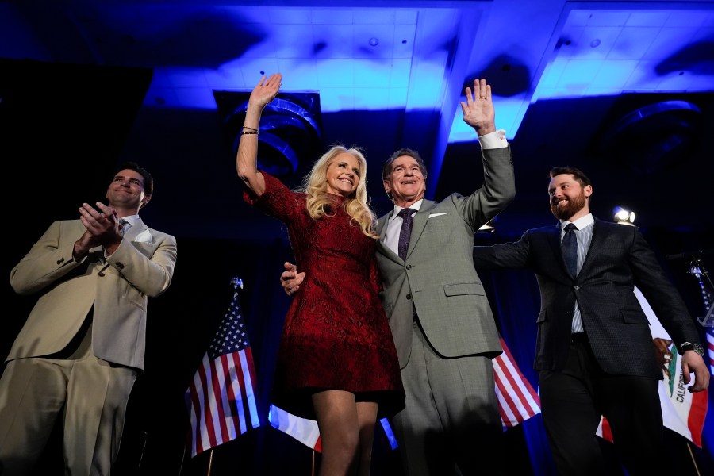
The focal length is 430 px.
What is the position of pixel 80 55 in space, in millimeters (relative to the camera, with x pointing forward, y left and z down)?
(3887, 2505, -1650)

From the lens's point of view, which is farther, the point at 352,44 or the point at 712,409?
the point at 712,409

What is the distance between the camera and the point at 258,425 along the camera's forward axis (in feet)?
13.2

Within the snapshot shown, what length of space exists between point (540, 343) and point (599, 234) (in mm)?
608

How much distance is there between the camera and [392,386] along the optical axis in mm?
1329

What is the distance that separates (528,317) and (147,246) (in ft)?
15.4

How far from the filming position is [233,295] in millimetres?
5121

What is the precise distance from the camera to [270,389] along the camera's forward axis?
4.62m

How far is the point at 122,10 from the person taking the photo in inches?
139

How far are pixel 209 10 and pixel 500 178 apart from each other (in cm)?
304

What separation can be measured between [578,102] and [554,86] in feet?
1.41

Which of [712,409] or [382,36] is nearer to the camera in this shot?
[382,36]

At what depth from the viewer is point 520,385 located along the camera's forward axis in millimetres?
4363

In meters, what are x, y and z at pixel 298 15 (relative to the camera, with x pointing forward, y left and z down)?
(3.54, 0.48, -1.83)

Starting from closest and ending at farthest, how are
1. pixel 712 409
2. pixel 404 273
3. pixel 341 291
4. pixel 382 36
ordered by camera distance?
pixel 341 291 < pixel 404 273 < pixel 382 36 < pixel 712 409

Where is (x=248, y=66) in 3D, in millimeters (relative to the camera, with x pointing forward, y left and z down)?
(4031, 1018, -1614)

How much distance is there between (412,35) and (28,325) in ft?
11.3

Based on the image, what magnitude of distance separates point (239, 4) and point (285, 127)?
48.1 inches

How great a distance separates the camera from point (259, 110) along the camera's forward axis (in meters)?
1.58

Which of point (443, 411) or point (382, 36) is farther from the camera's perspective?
point (382, 36)

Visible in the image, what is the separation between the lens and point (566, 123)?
4766mm

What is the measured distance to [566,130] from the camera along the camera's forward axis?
16.0 ft

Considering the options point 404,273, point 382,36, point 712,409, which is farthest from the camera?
point 712,409
